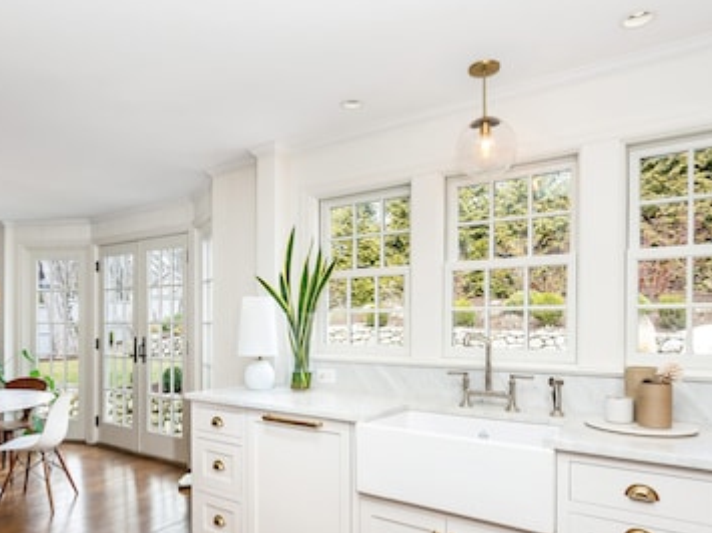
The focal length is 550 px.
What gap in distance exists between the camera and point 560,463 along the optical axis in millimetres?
1910

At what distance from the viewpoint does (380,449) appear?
2253mm

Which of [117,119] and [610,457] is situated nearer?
[610,457]

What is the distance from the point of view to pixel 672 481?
1749mm

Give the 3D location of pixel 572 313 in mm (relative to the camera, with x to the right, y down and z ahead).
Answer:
(989, 231, 2632)

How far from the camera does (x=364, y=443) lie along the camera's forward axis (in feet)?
7.57

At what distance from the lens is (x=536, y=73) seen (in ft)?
8.64

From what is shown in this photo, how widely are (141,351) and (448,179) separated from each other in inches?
141

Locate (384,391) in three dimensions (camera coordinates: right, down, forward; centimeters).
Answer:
(15, 70, 301)

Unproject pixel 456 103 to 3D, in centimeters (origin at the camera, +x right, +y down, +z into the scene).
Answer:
(49, -80, 290)

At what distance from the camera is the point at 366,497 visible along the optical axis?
230cm

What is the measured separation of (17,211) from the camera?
526 centimetres

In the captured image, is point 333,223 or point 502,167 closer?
point 502,167

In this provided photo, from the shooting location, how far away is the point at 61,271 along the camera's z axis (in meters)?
5.75

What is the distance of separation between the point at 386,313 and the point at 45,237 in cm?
443

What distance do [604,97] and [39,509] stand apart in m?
4.11

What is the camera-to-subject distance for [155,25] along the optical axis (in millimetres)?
2101

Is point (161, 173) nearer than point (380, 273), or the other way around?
point (380, 273)

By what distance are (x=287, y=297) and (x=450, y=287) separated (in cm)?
95

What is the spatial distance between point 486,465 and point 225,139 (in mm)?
2396

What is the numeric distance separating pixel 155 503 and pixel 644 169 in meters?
3.54

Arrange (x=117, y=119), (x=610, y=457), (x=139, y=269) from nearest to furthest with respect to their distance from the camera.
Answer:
1. (x=610, y=457)
2. (x=117, y=119)
3. (x=139, y=269)

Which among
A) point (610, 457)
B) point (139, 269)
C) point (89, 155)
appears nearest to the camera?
point (610, 457)
